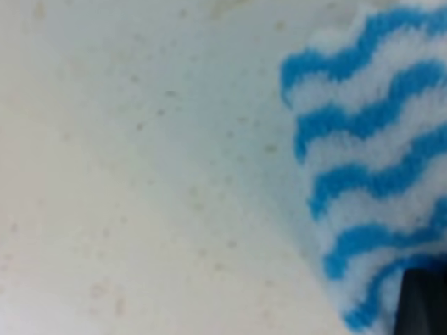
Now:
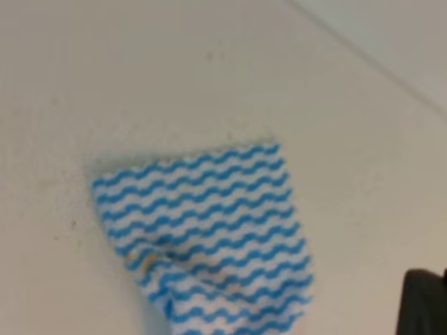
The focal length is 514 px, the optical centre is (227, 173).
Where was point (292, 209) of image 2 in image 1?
out of view
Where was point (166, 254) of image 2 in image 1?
out of view
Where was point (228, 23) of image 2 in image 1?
out of view
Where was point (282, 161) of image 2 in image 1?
out of view
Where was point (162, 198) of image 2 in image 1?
out of view
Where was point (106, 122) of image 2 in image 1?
out of view
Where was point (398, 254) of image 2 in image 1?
out of view
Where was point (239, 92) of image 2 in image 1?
out of view
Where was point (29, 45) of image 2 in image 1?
out of view
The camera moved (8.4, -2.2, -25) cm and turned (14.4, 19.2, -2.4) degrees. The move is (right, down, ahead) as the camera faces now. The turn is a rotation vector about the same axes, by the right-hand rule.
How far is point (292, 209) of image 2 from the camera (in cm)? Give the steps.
Same point in image 1: out of view, so can't triangulate
Estimated depth ≈ 42.6 cm
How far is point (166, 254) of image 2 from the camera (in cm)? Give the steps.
Same point in image 1: out of view, so can't triangulate
Estimated depth ≈ 39.5 cm
